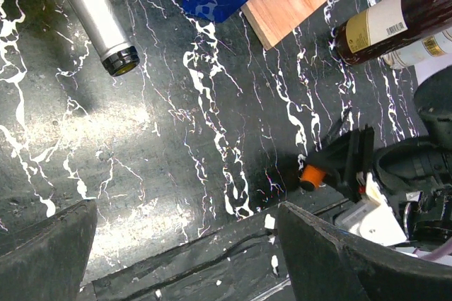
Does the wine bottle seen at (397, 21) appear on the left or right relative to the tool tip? right
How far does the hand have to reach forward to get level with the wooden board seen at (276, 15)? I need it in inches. 14.0 in
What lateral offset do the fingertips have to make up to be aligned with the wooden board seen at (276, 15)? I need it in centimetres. 12.1 cm to the right
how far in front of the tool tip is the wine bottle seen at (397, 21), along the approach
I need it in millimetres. 342 mm
